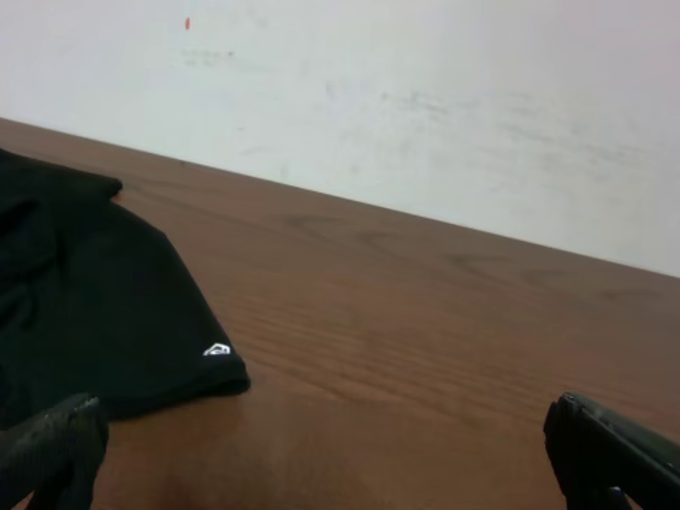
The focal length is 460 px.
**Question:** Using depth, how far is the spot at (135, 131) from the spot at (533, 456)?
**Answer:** ~22.5 inches

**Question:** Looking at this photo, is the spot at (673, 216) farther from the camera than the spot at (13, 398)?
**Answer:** yes

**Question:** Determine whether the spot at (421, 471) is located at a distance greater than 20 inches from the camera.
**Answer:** no

